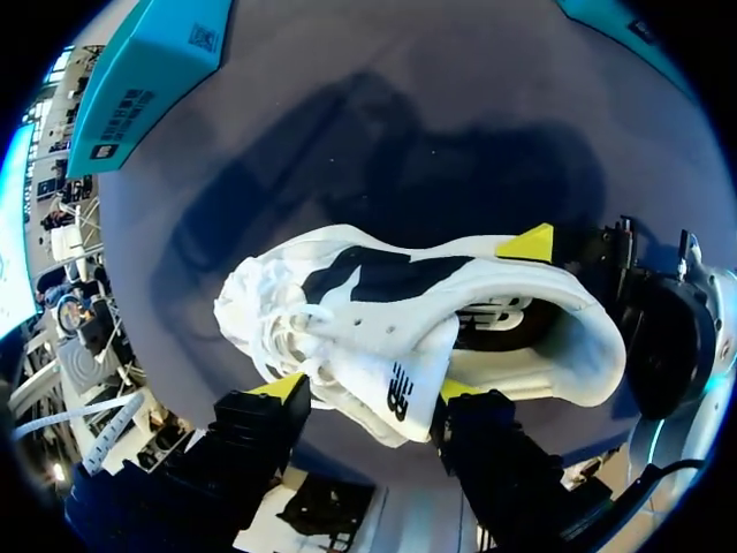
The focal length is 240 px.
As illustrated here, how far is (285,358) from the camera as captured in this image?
13.6cm

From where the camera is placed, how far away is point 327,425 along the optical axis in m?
0.272

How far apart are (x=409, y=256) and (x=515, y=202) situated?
0.097m

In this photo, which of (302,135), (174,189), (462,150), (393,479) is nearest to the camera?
(462,150)

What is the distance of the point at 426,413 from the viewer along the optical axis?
8.7 centimetres

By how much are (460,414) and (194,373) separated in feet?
1.464

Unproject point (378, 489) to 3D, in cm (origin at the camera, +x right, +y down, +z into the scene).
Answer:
(2.0, 35.7, 30.8)

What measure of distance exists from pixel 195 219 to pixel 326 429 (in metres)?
0.309

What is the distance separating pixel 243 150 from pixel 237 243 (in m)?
0.095

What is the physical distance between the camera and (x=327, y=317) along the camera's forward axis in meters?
0.113

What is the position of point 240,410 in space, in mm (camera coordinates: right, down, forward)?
(-47, 48, 73)

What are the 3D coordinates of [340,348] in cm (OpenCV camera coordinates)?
(-1.2, 3.0, 10.6)

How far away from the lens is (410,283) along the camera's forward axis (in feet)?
0.368

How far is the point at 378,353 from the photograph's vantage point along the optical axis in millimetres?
89

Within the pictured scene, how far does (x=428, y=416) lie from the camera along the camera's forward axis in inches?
3.41

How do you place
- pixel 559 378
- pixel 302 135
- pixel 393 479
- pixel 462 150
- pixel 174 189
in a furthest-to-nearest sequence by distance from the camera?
pixel 393 479, pixel 174 189, pixel 302 135, pixel 462 150, pixel 559 378

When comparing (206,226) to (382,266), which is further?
(206,226)

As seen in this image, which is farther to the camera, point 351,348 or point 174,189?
point 174,189

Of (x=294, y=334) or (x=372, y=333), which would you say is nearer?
(x=372, y=333)

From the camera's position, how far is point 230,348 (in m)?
0.274

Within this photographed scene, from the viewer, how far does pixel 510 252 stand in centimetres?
12.5

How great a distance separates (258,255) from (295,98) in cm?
15.3

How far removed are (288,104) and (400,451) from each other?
0.405m
